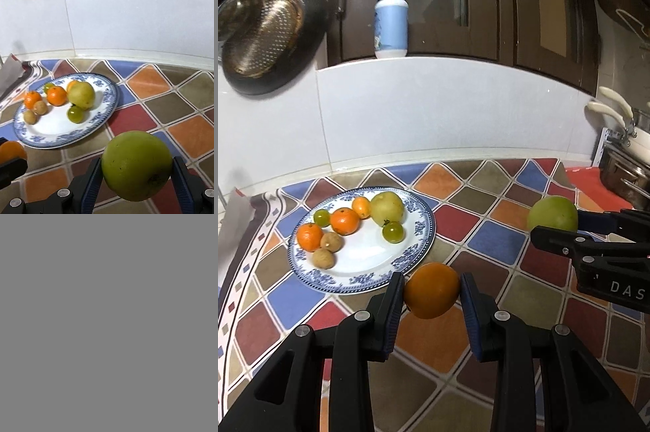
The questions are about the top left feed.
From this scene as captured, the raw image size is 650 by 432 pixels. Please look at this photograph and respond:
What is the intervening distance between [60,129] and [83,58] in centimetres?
19.9

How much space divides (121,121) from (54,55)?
0.993 ft

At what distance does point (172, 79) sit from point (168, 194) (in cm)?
22.1

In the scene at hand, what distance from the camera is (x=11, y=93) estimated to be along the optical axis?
16.99 inches

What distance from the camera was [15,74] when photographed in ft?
1.57

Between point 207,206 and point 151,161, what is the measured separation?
4.3cm

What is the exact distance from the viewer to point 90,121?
276 mm

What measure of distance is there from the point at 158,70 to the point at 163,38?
6.8 centimetres

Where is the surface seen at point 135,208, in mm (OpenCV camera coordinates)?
(27, 113, 165)

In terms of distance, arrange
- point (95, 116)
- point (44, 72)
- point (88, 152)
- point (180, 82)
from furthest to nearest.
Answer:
1. point (44, 72)
2. point (180, 82)
3. point (95, 116)
4. point (88, 152)

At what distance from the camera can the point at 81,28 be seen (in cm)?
37.2

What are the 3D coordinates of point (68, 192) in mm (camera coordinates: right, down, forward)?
(-21, 43, 78)

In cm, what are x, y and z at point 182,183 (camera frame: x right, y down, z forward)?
(4.0, 4.2, 8.0)

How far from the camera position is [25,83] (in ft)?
1.51

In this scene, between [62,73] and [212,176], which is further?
[62,73]

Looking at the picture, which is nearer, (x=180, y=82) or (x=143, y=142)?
(x=143, y=142)

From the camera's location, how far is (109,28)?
0.34 m

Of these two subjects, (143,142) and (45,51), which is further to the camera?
(45,51)

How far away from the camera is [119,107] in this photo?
0.30m

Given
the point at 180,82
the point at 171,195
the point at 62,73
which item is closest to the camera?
the point at 171,195

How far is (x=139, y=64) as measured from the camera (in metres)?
0.34

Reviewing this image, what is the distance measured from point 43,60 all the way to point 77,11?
176 millimetres

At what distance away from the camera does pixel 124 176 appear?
0.10 meters
